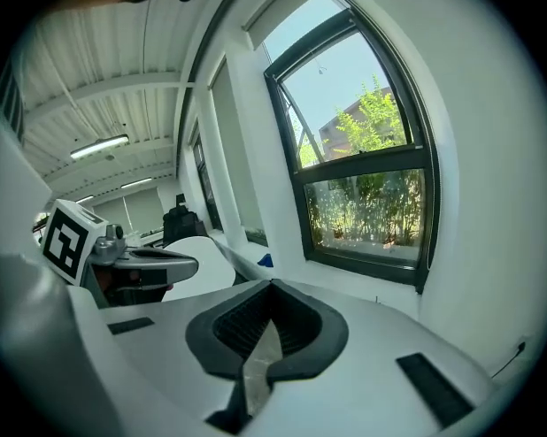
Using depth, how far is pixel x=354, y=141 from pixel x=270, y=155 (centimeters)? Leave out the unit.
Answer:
44.0
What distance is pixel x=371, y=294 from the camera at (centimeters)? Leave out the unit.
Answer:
44.4
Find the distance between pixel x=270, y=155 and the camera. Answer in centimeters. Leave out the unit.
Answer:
70.9
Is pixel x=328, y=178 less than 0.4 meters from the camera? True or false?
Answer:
False
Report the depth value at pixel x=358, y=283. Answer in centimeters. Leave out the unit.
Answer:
52.8
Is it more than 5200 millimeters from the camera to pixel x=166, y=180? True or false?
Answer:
False
